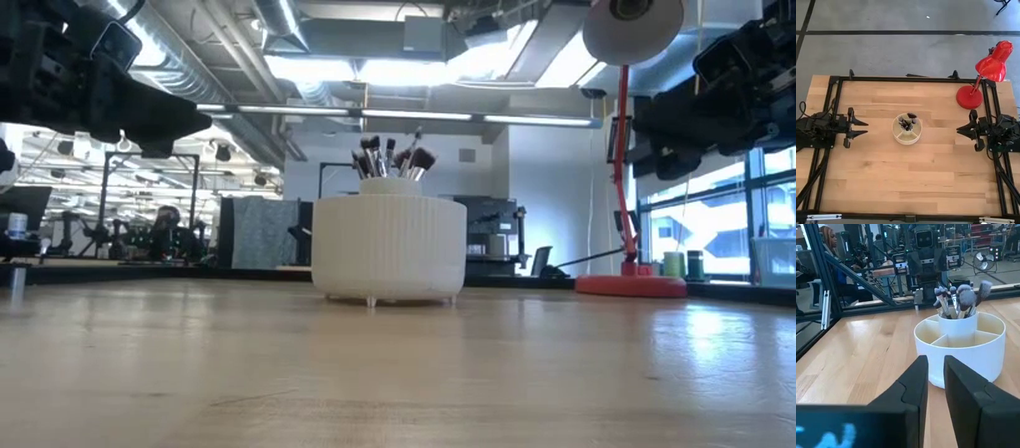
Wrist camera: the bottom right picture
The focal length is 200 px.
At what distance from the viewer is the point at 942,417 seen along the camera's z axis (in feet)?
0.932

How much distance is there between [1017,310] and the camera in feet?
1.921

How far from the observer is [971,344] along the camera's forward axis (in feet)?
1.068

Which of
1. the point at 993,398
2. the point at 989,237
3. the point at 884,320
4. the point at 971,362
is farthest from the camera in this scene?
the point at 989,237

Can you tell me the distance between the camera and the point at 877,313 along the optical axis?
2.516ft

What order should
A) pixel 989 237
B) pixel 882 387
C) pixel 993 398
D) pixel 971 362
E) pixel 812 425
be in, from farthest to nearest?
pixel 989 237 → pixel 882 387 → pixel 971 362 → pixel 993 398 → pixel 812 425

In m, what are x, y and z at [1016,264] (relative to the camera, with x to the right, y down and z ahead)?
(2.145, -1.406, 3.886)

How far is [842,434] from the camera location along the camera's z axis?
1.38 inches

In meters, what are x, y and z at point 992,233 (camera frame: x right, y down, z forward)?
(1.579, -1.913, 3.697)

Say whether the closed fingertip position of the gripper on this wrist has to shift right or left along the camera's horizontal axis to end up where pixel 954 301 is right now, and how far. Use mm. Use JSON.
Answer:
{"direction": "right", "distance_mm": 60}

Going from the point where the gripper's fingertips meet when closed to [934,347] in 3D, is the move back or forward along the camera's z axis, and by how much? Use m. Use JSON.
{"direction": "forward", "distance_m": 0.190}

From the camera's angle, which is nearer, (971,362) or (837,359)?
(971,362)

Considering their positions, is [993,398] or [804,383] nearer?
[993,398]

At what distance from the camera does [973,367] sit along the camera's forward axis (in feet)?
0.957

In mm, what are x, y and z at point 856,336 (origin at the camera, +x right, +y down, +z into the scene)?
(-152, 1, 609)

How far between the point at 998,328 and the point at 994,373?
0.081 metres

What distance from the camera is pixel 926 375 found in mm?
86

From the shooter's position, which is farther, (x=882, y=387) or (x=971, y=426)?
(x=882, y=387)

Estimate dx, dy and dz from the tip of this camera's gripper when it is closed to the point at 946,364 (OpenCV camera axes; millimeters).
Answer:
(4, -4, -10)

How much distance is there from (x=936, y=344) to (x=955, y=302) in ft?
0.237

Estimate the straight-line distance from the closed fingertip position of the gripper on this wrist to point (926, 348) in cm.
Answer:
20.5

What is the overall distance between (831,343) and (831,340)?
0.022m

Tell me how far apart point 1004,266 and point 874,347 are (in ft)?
13.575

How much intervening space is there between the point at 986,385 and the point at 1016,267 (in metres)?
4.368

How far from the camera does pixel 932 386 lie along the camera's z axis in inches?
13.58

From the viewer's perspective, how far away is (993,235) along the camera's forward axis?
3.708 metres

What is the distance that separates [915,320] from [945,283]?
0.516 feet
